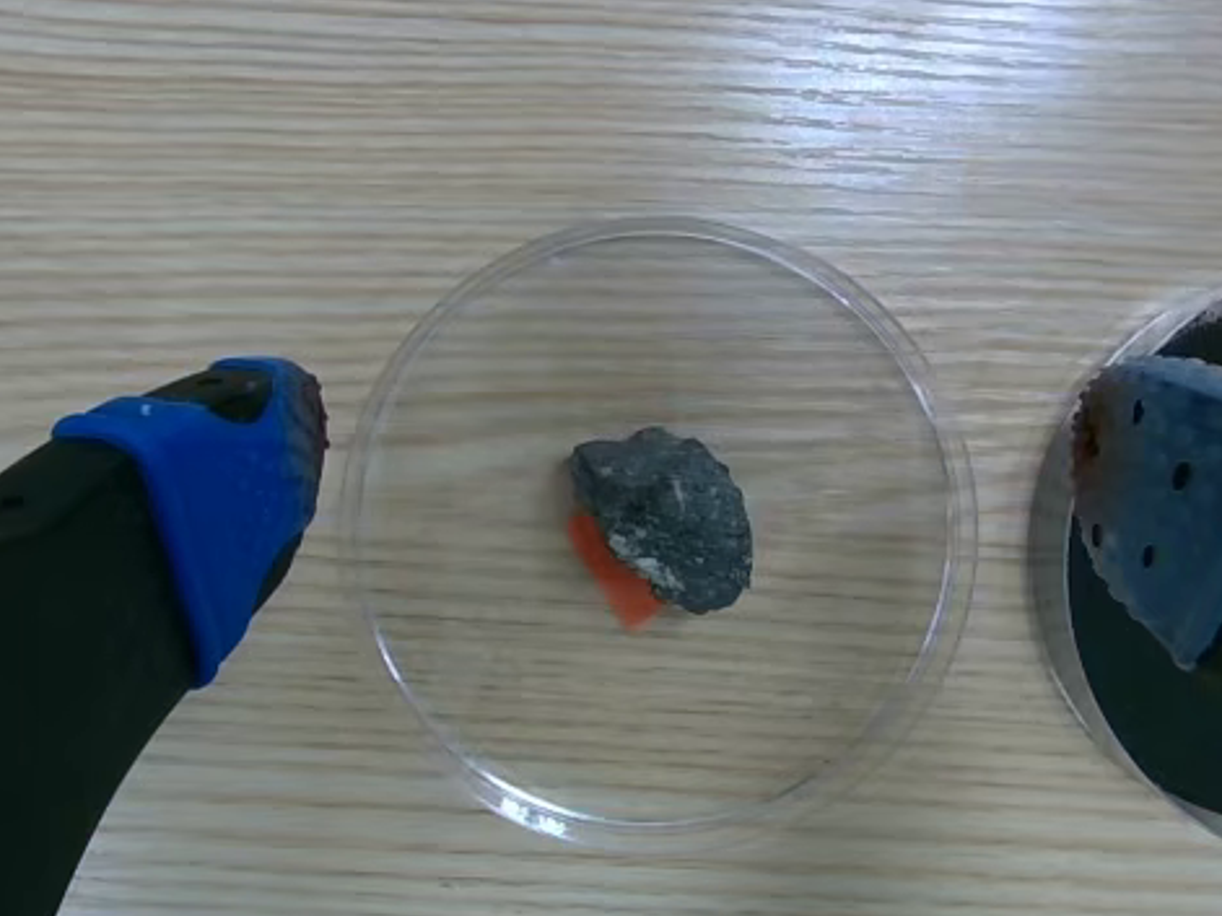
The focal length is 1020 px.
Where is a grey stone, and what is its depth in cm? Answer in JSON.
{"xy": [665, 517], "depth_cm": 14.2}
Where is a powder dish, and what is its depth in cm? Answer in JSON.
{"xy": [1192, 743], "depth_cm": 15.4}
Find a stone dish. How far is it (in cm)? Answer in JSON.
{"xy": [917, 393], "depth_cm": 15.5}
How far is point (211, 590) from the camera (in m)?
0.097
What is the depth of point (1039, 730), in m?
0.157
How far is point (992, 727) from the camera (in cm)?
15.6
